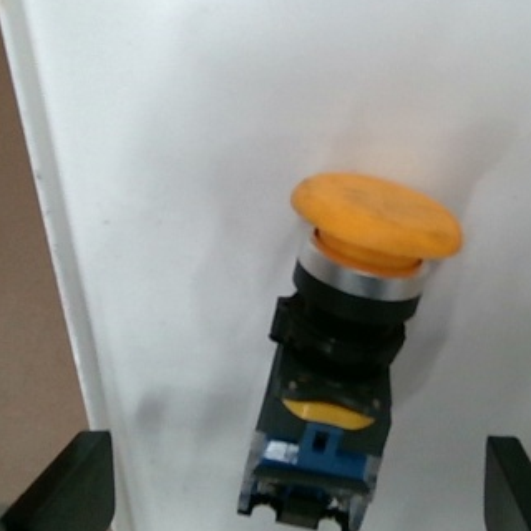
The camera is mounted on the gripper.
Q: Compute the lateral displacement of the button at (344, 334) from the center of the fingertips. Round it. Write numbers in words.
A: One centimetre right
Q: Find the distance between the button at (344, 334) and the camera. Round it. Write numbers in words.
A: Fifteen centimetres
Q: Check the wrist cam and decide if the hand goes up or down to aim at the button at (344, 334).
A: Up
